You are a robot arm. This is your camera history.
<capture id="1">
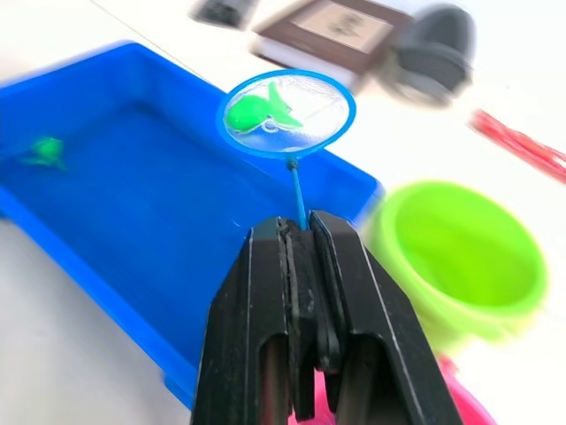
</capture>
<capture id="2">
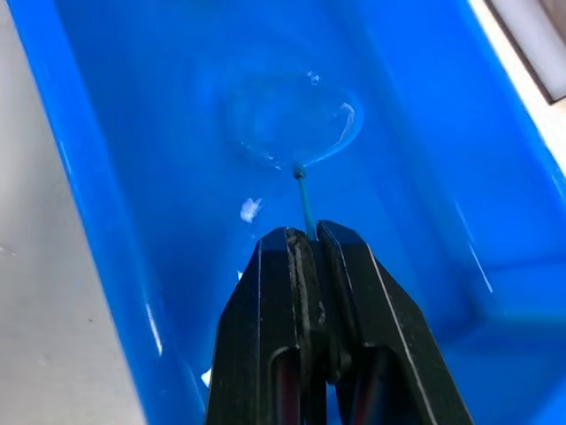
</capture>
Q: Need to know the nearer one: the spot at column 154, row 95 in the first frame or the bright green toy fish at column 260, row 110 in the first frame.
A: The bright green toy fish at column 260, row 110 in the first frame.
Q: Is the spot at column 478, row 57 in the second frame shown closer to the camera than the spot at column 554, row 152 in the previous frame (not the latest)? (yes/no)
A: Yes.
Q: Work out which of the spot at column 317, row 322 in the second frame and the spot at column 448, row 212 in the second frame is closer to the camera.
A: The spot at column 317, row 322 in the second frame.
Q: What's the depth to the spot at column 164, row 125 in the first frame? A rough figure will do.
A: 14 inches.
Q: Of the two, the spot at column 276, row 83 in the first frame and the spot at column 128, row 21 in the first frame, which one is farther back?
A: The spot at column 128, row 21 in the first frame.
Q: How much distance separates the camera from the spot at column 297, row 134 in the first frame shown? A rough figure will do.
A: 7 inches.
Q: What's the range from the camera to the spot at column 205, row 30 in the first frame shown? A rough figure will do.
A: 21 inches.
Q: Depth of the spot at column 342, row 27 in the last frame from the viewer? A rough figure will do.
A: 8 inches.
